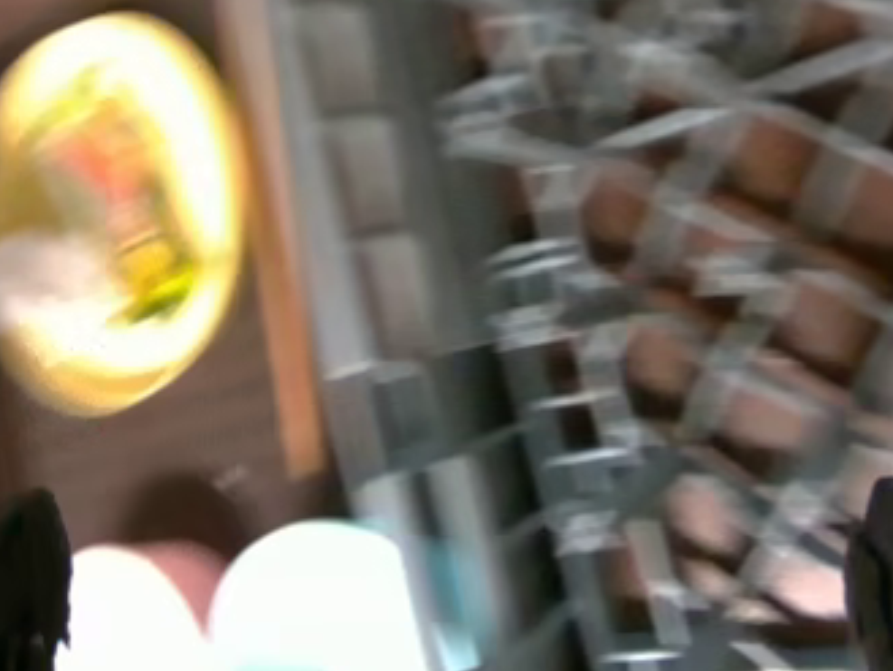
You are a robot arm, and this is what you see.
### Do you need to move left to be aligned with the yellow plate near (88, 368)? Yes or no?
yes

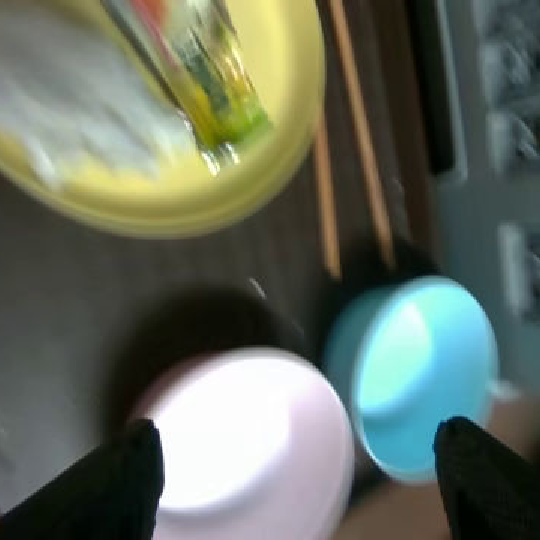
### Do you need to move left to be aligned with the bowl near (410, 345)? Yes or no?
no

